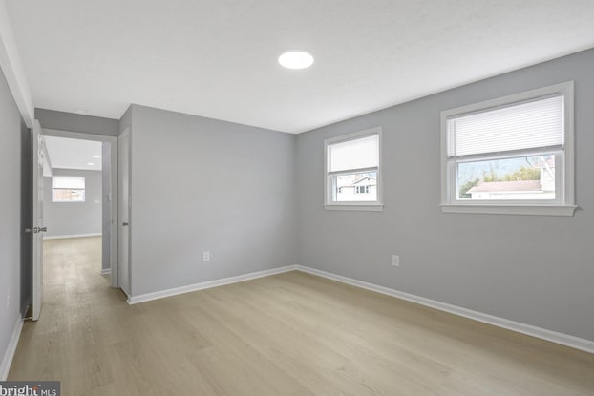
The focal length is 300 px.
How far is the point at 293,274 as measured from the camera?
4.94 meters

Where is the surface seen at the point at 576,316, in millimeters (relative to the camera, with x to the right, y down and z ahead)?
(2269, 962, 2395)

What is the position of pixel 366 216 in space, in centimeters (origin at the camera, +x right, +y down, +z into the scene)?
(96, 25, 412)

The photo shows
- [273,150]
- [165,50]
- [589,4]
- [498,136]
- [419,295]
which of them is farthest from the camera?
[273,150]

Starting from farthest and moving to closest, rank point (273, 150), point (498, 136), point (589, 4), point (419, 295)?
point (273, 150), point (419, 295), point (498, 136), point (589, 4)

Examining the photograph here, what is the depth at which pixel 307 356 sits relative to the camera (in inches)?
92.4

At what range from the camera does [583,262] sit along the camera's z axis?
93.7 inches

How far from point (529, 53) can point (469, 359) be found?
2487mm

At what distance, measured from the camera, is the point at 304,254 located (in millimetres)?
5179

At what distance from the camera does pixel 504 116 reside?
2.83 meters

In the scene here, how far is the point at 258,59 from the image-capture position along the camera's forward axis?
2.52 meters

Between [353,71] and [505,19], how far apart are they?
1.17 meters

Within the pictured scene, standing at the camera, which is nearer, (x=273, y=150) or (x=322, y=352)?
(x=322, y=352)

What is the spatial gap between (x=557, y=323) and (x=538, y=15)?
7.88 ft

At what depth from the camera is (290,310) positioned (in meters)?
3.34

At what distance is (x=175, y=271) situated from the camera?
395 centimetres

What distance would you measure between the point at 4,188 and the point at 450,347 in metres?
3.65

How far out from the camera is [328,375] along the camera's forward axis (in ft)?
6.84

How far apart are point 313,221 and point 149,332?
288cm

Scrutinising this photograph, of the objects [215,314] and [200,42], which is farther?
[215,314]

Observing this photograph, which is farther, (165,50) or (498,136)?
(498,136)

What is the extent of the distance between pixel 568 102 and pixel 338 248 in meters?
3.06

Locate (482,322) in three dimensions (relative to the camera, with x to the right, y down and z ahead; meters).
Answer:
(1.82, 1.22, 2.90)
